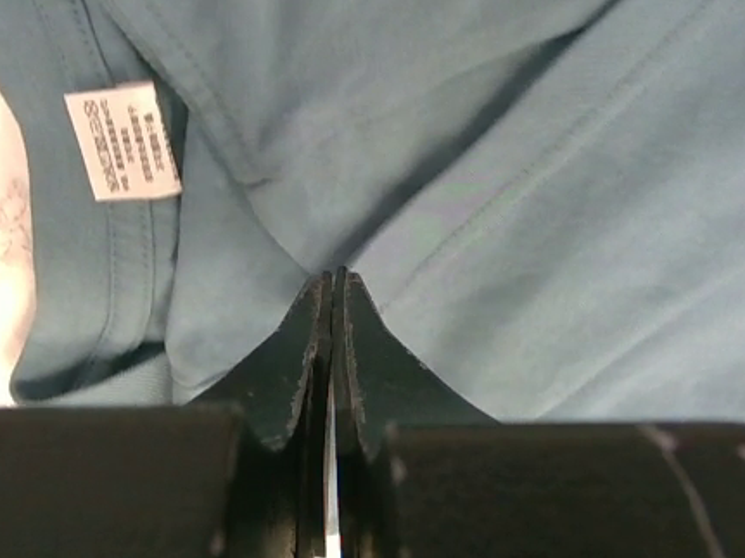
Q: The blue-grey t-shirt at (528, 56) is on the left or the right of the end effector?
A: right
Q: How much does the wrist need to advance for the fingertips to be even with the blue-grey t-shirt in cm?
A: ~5.3 centimeters
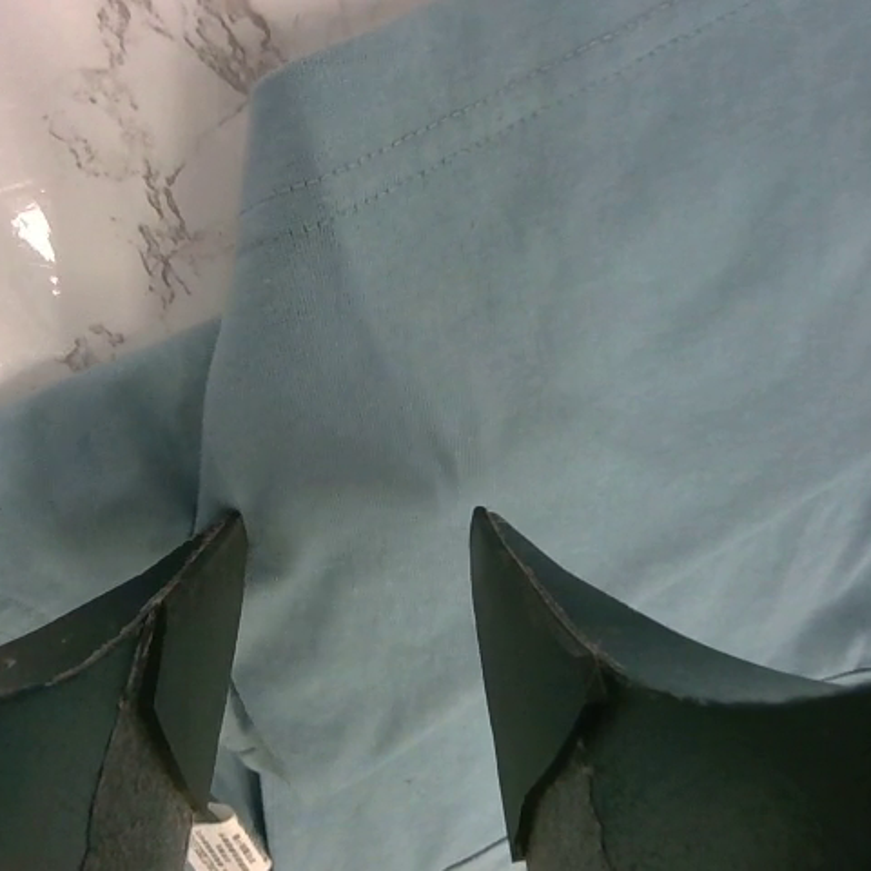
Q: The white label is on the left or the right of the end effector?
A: left
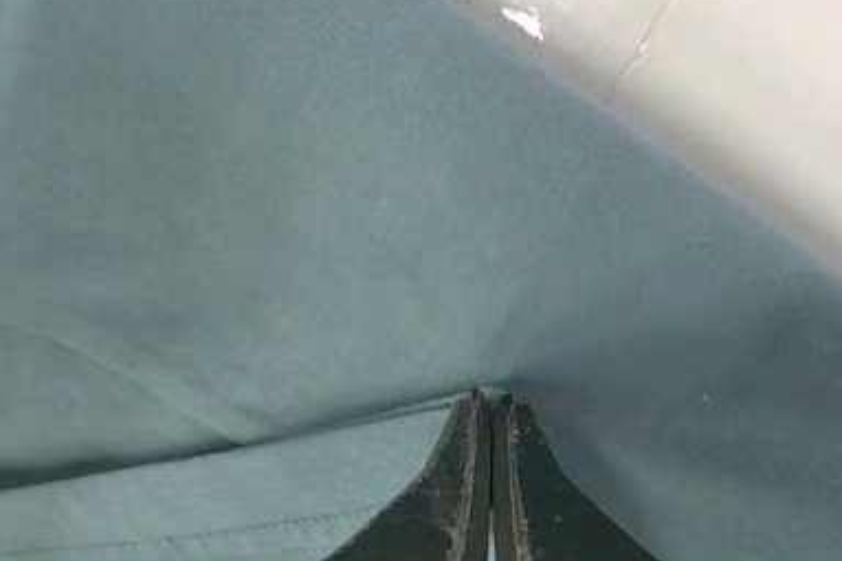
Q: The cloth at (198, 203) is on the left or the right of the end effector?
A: left
